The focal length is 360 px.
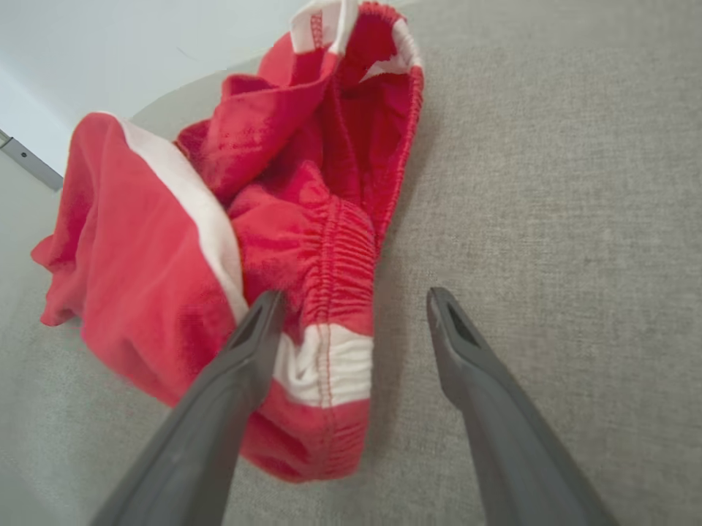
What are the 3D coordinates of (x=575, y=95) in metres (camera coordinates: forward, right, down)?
(0.149, 0.094, -0.071)

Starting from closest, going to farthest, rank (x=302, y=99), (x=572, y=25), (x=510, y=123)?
(x=302, y=99)
(x=510, y=123)
(x=572, y=25)

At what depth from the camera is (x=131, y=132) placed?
0.155m

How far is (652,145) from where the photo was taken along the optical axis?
12.0cm

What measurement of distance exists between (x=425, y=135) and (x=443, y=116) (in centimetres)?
1.4

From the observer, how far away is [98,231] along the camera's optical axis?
151 millimetres

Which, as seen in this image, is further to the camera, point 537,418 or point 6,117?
point 6,117

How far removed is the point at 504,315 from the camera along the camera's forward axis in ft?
0.368

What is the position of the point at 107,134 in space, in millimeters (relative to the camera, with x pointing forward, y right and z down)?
(163, -107, -57)

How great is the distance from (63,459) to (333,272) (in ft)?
0.643

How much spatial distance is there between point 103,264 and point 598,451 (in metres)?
0.180

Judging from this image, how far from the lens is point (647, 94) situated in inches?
5.21

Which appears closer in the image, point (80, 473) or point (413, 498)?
point (413, 498)

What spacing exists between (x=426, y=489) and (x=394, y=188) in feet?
0.354

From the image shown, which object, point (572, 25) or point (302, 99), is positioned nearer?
point (302, 99)

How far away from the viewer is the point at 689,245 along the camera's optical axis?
0.320 ft

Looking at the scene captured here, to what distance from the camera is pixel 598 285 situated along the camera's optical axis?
0.340ft

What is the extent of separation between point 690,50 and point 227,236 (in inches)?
7.58

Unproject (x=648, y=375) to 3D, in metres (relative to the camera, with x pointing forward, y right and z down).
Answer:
(0.087, 0.079, 0.030)

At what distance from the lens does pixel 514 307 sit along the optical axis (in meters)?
0.112

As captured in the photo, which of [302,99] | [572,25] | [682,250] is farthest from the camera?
[572,25]

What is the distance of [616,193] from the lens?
0.380 feet

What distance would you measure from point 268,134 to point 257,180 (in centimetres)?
1.9
